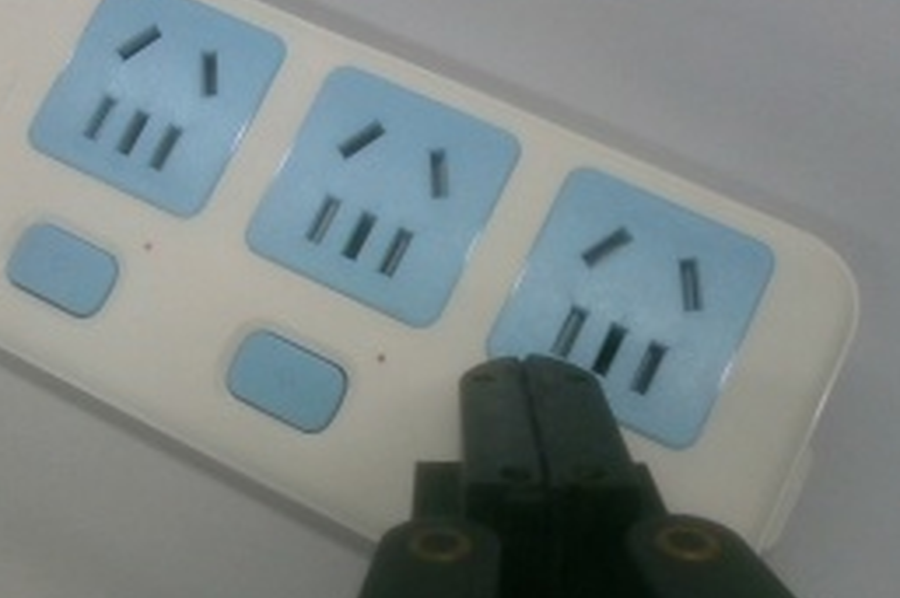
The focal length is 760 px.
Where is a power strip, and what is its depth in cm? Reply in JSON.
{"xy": [236, 218], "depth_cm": 11.9}
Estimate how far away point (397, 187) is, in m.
0.118
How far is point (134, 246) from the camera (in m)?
0.120
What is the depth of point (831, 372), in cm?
11.1
